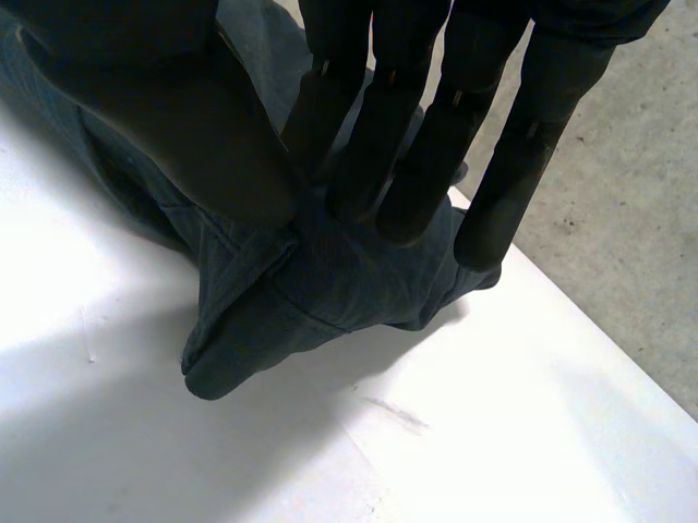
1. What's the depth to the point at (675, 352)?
57.2 cm
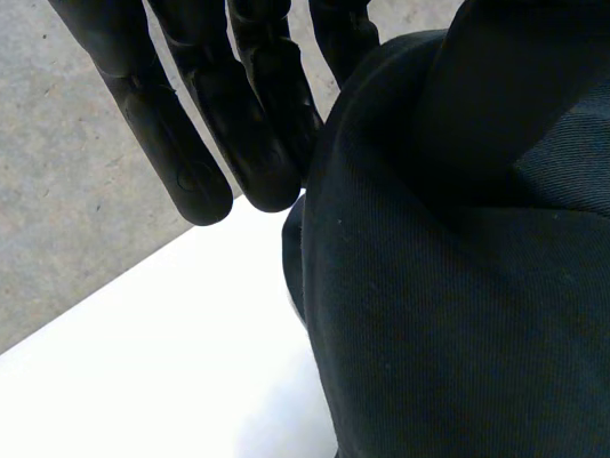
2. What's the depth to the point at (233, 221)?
69.1 cm
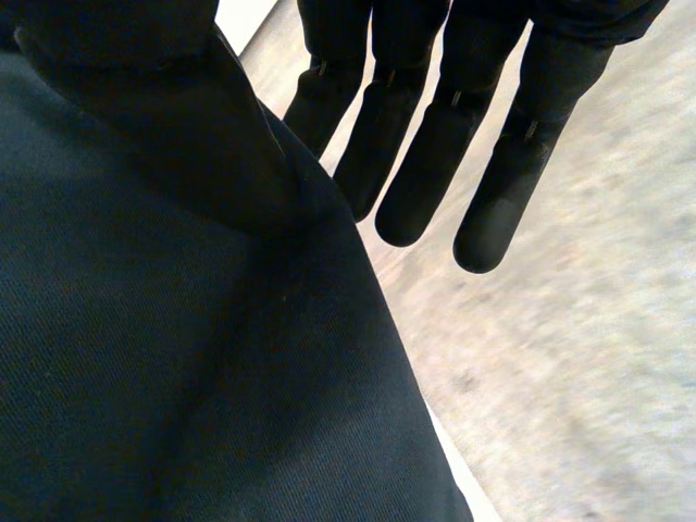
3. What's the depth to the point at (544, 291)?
55.3 cm
